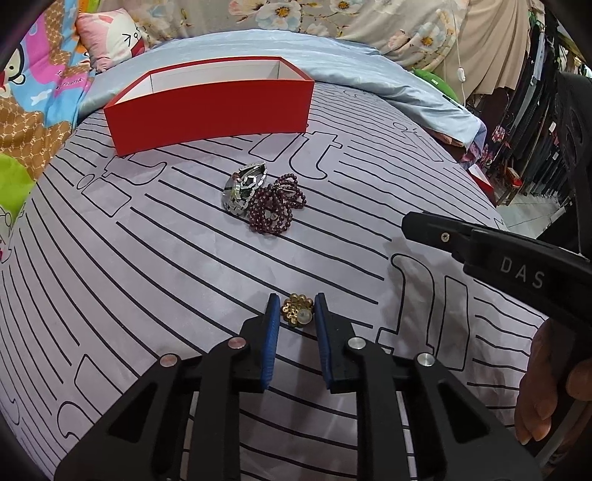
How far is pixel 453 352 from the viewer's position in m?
0.12

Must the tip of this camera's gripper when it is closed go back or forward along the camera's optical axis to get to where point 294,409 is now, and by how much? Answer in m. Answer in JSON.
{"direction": "back", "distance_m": 0.038}

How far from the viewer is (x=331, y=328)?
0.294 ft

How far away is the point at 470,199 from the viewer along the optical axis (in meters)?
0.23

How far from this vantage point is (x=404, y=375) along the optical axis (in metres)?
0.06

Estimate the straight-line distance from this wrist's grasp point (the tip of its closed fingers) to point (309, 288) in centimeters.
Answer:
1.2

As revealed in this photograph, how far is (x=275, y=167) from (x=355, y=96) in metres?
0.30

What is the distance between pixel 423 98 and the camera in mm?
448

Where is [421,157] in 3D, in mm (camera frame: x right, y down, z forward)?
(168, -111, 256)

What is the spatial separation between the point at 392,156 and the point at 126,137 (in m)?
0.31

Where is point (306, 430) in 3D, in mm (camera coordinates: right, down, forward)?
(5, 97, 86)

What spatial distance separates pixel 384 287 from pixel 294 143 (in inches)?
6.75

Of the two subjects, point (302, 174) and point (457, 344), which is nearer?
point (457, 344)

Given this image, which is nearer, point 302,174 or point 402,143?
point 302,174

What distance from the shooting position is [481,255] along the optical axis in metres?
0.07

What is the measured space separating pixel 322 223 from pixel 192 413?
15.2cm

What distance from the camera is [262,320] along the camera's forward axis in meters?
0.10

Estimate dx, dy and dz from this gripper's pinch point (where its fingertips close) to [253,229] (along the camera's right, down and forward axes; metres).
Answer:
(-0.030, -0.042, 0.028)

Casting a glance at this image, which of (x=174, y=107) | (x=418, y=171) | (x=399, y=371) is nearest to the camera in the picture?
(x=399, y=371)

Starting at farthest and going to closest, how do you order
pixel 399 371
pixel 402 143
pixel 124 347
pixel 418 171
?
pixel 402 143, pixel 418 171, pixel 124 347, pixel 399 371

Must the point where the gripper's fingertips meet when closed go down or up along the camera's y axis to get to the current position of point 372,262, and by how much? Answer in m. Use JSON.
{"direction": "up", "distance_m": 0.019}

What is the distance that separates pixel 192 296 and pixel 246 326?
0.166ft

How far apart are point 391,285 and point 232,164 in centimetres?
16.9

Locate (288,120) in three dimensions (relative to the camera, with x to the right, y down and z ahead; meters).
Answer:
(-0.009, -0.132, 0.226)

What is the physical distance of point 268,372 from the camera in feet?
0.24

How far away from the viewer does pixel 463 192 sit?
0.23 m
